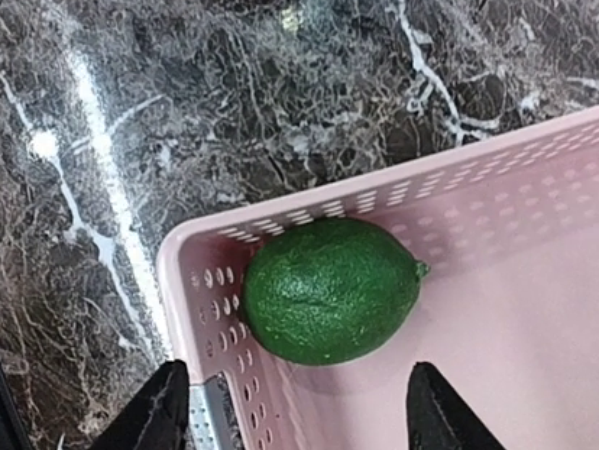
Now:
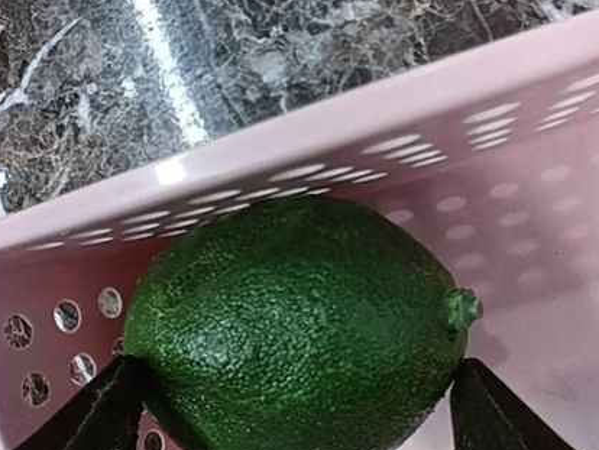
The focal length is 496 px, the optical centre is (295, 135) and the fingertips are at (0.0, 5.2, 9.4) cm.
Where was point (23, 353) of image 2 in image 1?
[197, 295]
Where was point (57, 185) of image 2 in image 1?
[137, 204]
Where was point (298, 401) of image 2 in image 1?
[360, 302]
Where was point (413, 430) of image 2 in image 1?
[400, 324]
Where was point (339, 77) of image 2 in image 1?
[338, 151]
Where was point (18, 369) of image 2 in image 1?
[196, 303]
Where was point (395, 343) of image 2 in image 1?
[398, 279]
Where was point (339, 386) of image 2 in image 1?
[377, 295]
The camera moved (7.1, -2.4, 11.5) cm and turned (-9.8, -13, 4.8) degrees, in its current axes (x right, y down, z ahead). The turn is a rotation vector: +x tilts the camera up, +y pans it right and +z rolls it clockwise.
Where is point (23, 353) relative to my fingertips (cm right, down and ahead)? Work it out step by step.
Match in image 1: (197, 295)
Lens distortion: too large to triangulate
Estimated depth: about 9.5 cm
Right of the camera: about -6.3 cm
Down from the camera: about 5.0 cm
From the fingertips = (right, down, depth) - fingertips = (-6.3, 5.0, 9.5) - (0.0, 5.2, 9.4) = (-6.3, -0.2, 0.1) cm
Would the fingertips close on that exact spot? no
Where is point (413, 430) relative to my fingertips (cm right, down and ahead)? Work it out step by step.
Match in image 1: (400, 324)
Lens distortion: too large to triangulate
Estimated depth: about 8.6 cm
Right of the camera: about 2.4 cm
Down from the camera: about 5.9 cm
From the fingertips = (right, down, depth) - fingertips = (2.4, 5.9, 8.6) - (0.0, 5.2, 9.4) = (2.4, 0.7, -0.8) cm
Would the fingertips close on that exact spot? maybe
